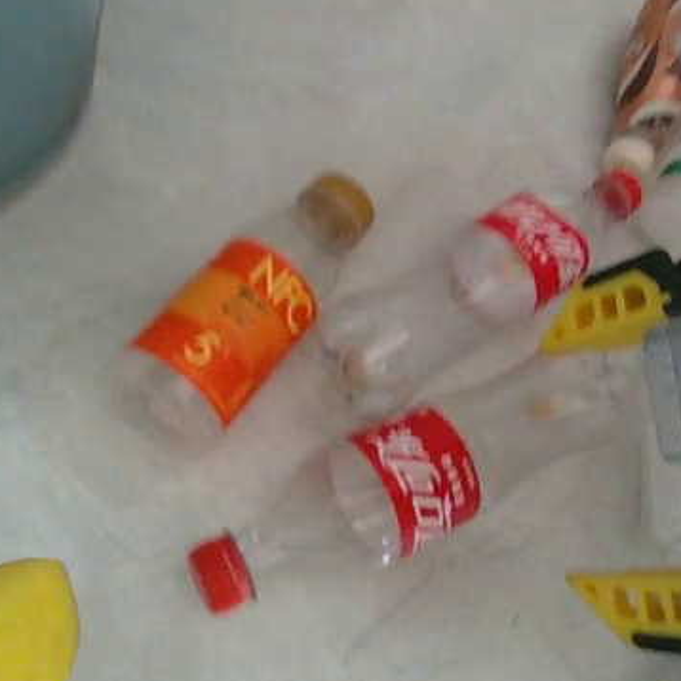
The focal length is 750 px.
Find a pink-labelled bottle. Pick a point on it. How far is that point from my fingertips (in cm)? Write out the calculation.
Where the fingertips would meet: at (408, 599), depth ≈ 9.3 cm
Pink-labelled bottle: at (409, 476), depth ≈ 32.7 cm
Forward = object depth - fingertip depth = 32.7 - 9.3 = 23.4 cm
Right of the fingertips ≈ 0.3 cm
Down from the fingertips ≈ 3.5 cm
Straight-line distance = √(forward² + right² + down²) = √(23.4² + 0.3² + 3.5²) = 23.7 cm
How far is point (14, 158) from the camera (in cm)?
34.0
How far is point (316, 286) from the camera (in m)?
0.388
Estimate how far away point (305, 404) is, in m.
0.385
